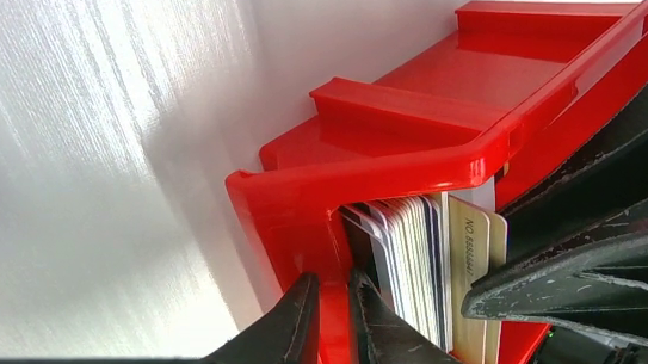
The along-axis distance from the fingertips to the red tray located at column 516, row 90 works out to 41 millimetres.
To bring the tool in line with the red tray, nudge it right.
